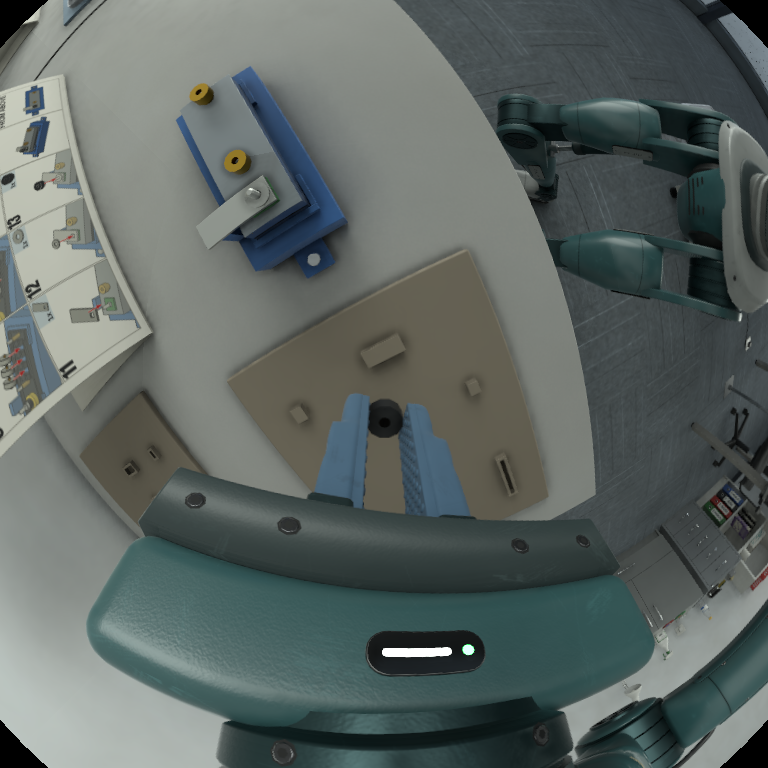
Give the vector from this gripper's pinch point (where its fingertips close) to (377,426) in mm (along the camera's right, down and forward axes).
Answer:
(-3, 4, -5)

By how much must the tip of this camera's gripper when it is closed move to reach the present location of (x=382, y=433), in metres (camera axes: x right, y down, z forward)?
(-0.001, 0.008, -0.003)

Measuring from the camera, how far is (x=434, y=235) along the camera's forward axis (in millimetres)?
204

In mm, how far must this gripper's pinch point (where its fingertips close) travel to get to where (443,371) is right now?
101

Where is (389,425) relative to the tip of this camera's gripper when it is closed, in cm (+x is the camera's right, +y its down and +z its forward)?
(0.2, 0.4, -0.5)

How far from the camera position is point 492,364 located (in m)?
0.236

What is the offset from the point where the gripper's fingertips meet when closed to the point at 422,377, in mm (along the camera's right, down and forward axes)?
(30, -21, 88)

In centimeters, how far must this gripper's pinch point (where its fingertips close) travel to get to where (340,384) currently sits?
9.6

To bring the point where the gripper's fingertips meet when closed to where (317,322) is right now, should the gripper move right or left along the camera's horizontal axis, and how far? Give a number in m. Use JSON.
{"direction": "left", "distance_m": 0.051}

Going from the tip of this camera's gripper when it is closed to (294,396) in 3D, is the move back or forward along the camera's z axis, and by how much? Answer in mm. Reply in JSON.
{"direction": "forward", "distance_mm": 92}

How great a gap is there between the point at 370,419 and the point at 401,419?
15 millimetres

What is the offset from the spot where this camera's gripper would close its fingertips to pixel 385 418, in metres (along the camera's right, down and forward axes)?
(0.001, 0.001, 0.004)

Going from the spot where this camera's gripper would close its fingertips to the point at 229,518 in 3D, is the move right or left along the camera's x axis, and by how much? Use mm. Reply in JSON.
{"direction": "left", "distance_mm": 30}

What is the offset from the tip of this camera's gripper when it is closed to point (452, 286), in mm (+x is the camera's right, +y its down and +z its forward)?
(49, -87, 60)

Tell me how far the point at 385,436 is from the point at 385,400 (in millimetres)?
18

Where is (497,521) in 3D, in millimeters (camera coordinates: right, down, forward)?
(27, 33, 65)

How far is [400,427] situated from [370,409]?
0.017 metres

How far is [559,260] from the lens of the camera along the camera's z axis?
1.499ft

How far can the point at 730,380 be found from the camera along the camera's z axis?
113.5 centimetres

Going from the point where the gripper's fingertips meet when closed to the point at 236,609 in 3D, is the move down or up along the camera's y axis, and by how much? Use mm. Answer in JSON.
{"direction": "down", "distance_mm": 18}
